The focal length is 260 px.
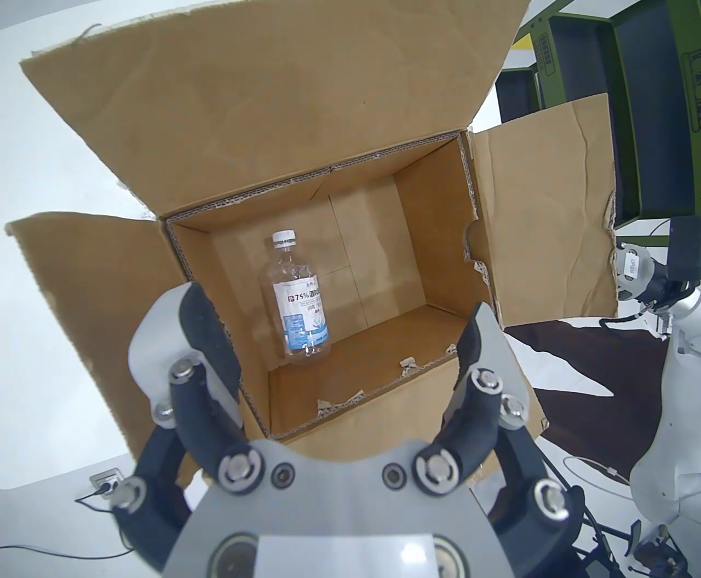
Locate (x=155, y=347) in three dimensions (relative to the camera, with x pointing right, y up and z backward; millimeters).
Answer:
(-62, -19, -85)

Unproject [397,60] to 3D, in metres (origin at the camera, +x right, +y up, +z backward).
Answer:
(0.038, 0.156, -0.168)

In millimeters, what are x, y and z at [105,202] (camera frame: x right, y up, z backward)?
(-304, 115, -319)

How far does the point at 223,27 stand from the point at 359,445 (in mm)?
328

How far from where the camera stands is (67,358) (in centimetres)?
33.2

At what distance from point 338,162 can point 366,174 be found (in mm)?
102

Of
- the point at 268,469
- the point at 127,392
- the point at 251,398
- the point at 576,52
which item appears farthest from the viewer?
the point at 576,52

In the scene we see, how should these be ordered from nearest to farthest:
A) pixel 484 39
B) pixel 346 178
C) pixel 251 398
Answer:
pixel 484 39 < pixel 251 398 < pixel 346 178

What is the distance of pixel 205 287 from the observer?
0.785ft

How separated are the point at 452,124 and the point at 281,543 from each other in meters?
0.320

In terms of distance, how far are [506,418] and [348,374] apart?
26.1 centimetres

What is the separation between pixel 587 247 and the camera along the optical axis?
0.259 metres

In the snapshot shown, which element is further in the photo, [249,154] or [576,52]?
[576,52]

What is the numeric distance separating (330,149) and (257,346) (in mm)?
290

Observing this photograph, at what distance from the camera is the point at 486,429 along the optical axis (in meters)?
0.072

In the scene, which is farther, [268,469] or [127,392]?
[127,392]

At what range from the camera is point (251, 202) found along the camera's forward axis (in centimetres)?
25.0

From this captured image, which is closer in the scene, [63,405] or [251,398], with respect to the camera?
[251,398]

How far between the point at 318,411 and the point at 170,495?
0.726 ft

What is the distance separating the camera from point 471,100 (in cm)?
23.1

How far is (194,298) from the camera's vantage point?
10.4 centimetres

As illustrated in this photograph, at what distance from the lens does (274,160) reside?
0.672ft

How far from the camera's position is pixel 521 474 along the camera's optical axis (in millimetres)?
71
